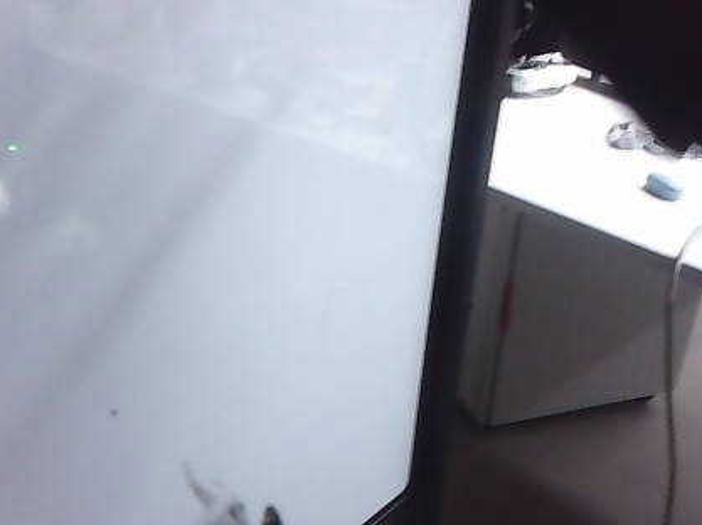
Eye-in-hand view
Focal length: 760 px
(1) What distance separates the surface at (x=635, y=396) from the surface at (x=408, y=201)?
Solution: That's roughly 159.1 centimetres.
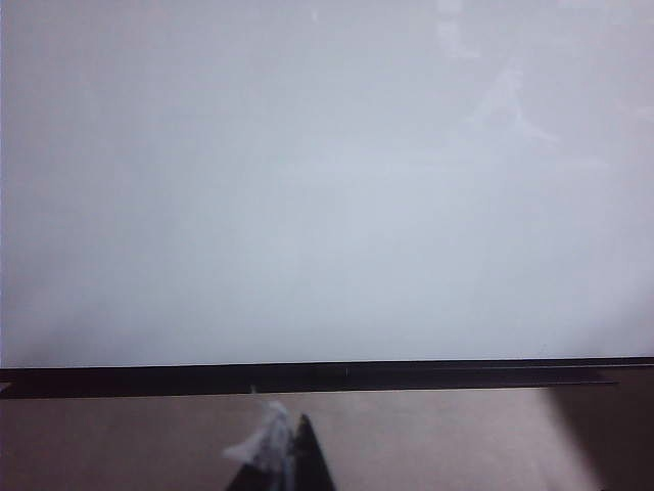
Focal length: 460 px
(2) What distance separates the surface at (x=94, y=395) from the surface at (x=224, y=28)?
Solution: That's roughly 35.3 centimetres.
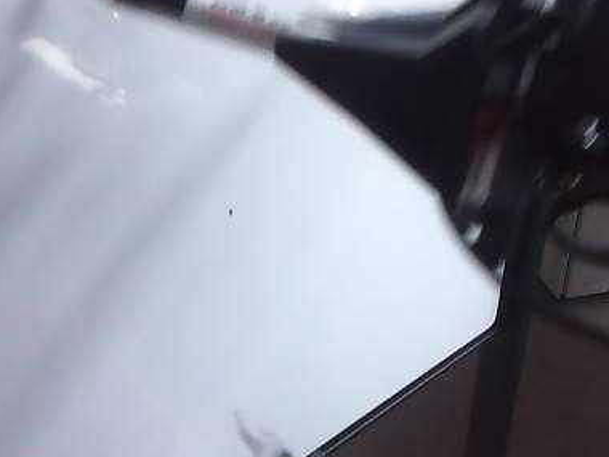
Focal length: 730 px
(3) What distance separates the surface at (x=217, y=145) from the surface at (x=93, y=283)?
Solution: That's roughly 9.1 centimetres.
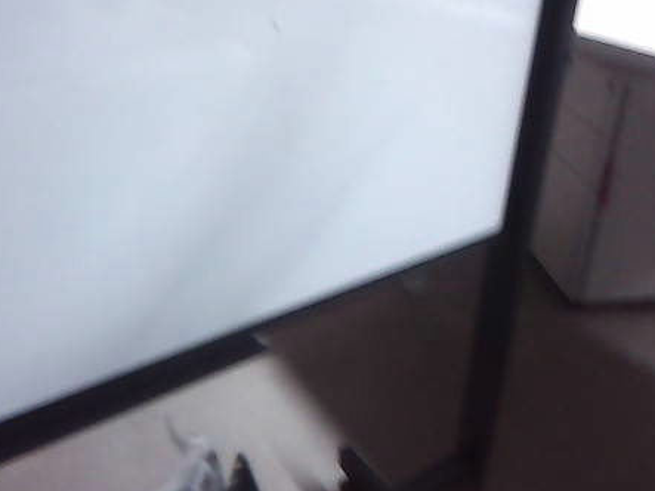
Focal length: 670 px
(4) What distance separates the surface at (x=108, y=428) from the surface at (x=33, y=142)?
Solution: That's roughly 114.5 centimetres.
